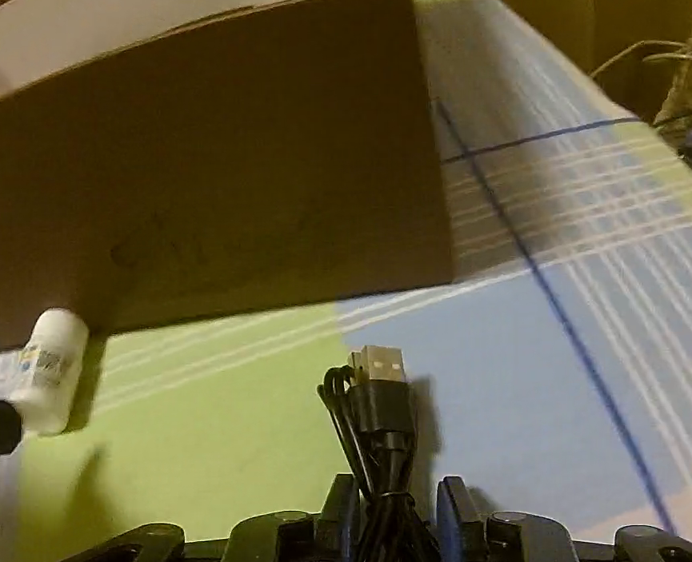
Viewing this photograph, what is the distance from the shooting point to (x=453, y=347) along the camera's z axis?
0.203 metres

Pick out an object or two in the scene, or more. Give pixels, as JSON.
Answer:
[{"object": "bundled black USB cable", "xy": [381, 458]}]

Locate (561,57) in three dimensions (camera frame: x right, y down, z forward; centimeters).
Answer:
(11.9, -13.0, 31.0)

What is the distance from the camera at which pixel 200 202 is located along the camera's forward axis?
19.3 centimetres

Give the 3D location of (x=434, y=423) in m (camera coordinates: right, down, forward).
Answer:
(0.028, 0.045, 0.185)

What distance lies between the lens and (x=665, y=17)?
73.2cm

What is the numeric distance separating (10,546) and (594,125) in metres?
0.316

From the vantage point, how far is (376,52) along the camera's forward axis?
15.1 cm

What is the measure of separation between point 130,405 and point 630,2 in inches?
31.77

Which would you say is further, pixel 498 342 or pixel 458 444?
pixel 498 342

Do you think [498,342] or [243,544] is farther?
[498,342]

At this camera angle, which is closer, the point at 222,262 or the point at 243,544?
the point at 243,544

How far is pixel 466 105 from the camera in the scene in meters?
0.297

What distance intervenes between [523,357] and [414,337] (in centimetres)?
3.9

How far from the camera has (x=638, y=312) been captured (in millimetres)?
192

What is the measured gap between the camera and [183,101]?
16.3cm

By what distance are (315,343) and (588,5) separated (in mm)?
704

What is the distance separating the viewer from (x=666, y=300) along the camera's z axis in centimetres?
19.2
